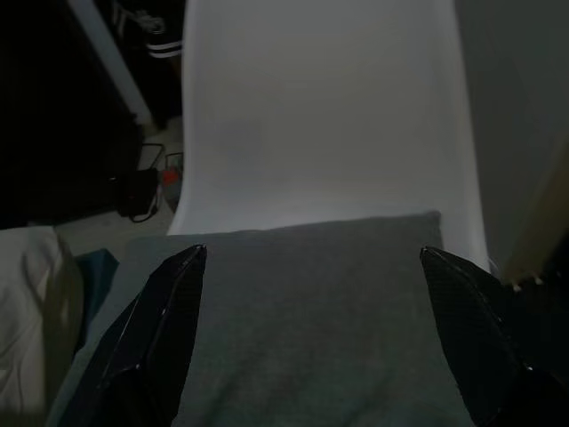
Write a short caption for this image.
A robot gripper hovers over grey-green cloth beside a white surface in a dimly lit room.

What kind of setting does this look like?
It looks like a dim, cluttered indoor space with fabric in the foreground and a pale floor partly visible behind it.

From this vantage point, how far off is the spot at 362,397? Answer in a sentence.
In this image, the depth of the spot at 362,397 is roughly 29.3 centimetres.

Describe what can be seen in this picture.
Two dark gripper fingers reach in from the bottom corners over a grey-green cloth, with a large smooth white surface beyond it. On the left there is pale fabric, a dark area and a black object with a cable on the floor. The whole image is dark and a little blurry.

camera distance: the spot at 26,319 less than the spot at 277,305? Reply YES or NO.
NO.

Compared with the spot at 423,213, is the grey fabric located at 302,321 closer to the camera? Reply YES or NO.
YES.

